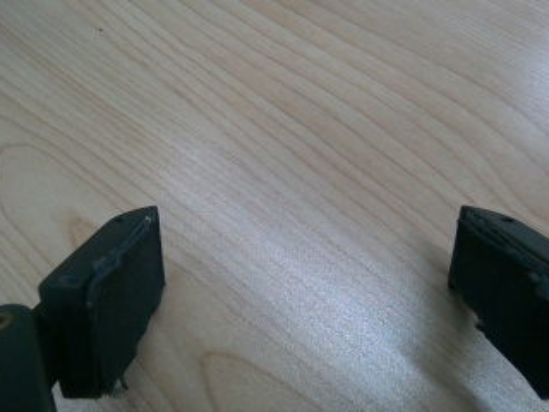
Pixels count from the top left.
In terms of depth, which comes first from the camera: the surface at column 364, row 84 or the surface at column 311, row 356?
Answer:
surface at column 311, row 356
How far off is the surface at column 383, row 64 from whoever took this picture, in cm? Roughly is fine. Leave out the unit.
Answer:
14
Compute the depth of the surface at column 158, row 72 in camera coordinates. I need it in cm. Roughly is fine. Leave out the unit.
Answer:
14
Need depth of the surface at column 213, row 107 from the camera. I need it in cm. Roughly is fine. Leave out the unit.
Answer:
13
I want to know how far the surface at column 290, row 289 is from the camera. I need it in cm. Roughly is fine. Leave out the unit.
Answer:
10
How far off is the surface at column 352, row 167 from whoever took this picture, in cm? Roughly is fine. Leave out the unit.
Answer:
12
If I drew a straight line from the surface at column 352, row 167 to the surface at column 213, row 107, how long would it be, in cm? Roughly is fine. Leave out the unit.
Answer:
5
